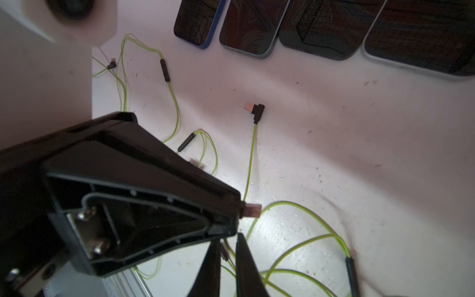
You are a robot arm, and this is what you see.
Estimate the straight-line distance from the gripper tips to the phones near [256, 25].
around 19.7 centimetres
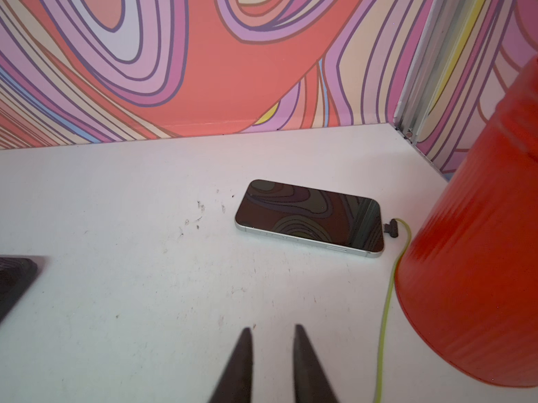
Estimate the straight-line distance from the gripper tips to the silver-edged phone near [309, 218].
around 15.5 centimetres
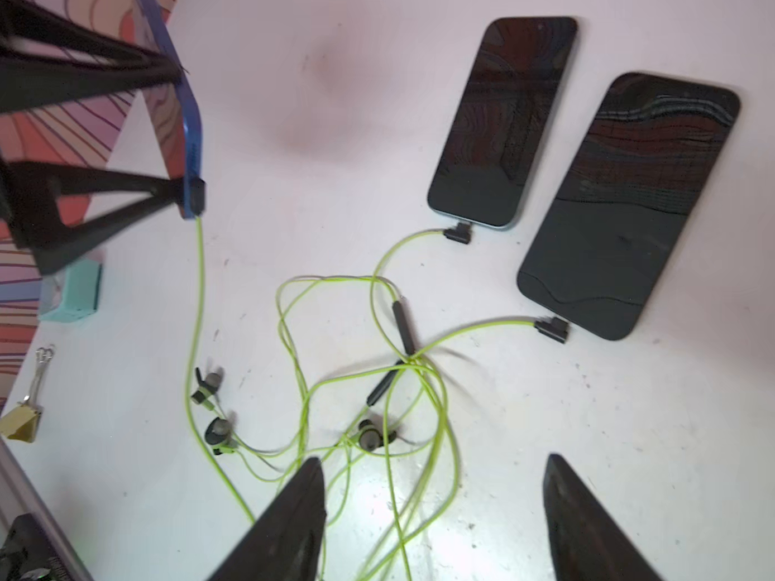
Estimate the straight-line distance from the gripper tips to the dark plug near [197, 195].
around 19.7 centimetres
